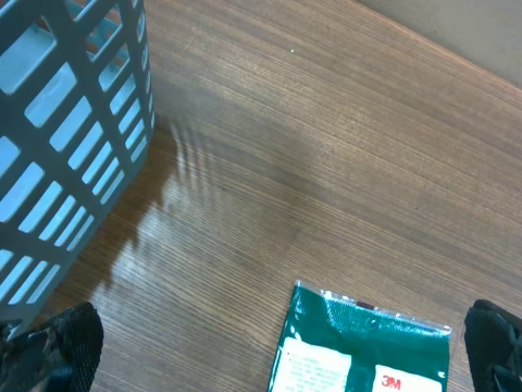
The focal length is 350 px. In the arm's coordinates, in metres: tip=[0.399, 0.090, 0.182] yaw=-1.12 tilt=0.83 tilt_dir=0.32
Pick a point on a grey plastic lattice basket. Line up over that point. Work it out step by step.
Grey plastic lattice basket: pixel (47, 114)
Where the gripper would land: (246, 329)
Offset right in the image ≈ -0.094 m
Offset up in the image ≈ 0.079 m
Image right, in the arm's axes = (cos(yaw), sin(yaw)) = (cos(-1.12), sin(-1.12)) = (0.436, -0.900)
Image up, in the arm's axes = (-sin(yaw), cos(yaw)) = (0.900, 0.436)
Move = offset right × image right + offset up × image up = -0.094 × (0.436, -0.900) + 0.079 × (0.900, 0.436) = (0.030, 0.119) m
Goal = tip + move = (0.399, 0.090) + (0.030, 0.119) = (0.429, 0.209) m
Length of the move = √(0.030² + 0.119²) = 0.123 m
Already lined up (within 0.02 m)? 0.123 ≥ 0.02, so no
